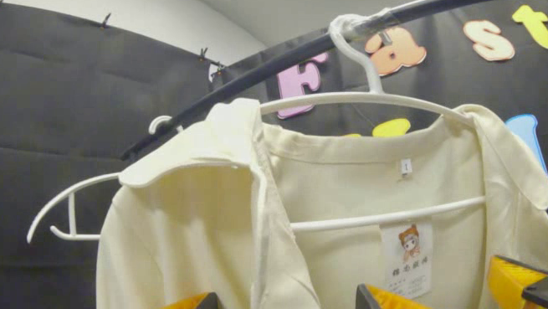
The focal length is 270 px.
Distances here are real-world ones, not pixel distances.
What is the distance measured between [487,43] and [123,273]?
1.123 meters

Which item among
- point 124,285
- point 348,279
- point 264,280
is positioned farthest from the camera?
point 348,279

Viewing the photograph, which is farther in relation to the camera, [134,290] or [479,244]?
[479,244]

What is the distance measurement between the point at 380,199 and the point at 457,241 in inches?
3.50

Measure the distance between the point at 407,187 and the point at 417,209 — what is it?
0.021m

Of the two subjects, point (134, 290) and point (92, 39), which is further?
point (92, 39)

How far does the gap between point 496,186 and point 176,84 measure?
1280 millimetres

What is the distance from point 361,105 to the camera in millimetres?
868

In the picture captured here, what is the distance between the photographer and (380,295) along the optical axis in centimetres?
12.1

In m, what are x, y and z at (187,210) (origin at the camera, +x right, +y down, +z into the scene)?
(-0.048, 0.035, 0.141)

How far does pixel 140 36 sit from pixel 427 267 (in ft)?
4.699

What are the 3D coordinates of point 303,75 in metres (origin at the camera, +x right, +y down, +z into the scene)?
(0.121, -0.376, 1.076)

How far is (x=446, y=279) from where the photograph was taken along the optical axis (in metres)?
0.168

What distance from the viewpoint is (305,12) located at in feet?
7.759

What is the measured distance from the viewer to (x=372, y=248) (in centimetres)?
16.8

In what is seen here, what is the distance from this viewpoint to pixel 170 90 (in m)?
1.144

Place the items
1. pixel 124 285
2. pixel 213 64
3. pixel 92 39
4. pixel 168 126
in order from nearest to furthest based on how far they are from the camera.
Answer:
pixel 124 285 → pixel 168 126 → pixel 92 39 → pixel 213 64

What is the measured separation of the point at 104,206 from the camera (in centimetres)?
71.7

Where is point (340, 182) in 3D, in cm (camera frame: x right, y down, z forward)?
(4.5, 2.2, 17.9)

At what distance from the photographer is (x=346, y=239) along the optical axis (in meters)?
0.171

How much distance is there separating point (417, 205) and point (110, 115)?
39.31 inches

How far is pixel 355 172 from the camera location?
181 millimetres

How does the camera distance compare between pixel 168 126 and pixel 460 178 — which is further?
pixel 168 126
